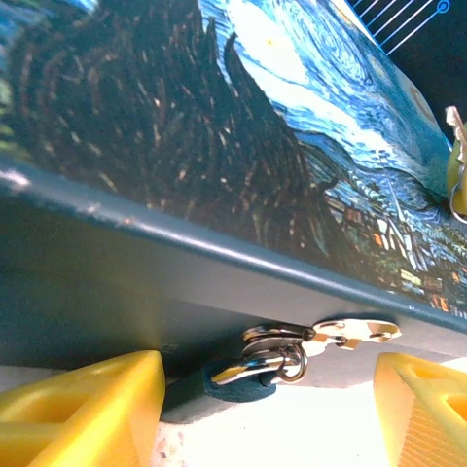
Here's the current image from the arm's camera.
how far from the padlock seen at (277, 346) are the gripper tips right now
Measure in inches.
0.7 inches
